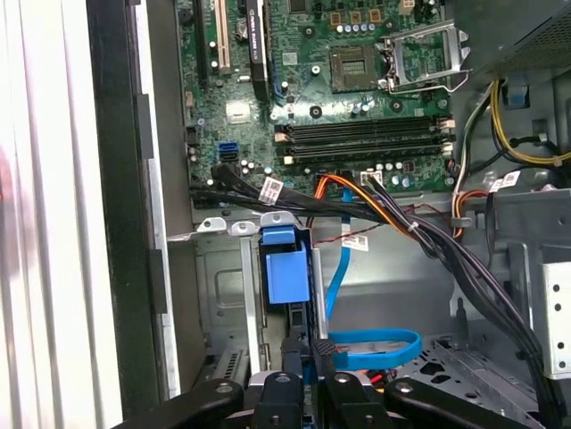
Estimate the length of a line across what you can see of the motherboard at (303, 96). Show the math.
Real size ≈ 24.2 cm
Edges: (185, 96), (448, 96)
Size in pixels = 448 − 185 = 263 px
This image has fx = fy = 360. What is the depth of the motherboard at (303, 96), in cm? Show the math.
Distance from the camera = focal length × real size / size in pixels = 360 × 24.2 / 263 = 33.1 cm
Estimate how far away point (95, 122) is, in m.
0.167
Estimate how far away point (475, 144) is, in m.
0.337
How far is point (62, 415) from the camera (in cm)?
34.3
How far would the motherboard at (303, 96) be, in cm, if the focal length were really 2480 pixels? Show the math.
Distance from the camera = focal length × real size / size in pixels = 2480 × 24.2 / 263 = 228.2 cm
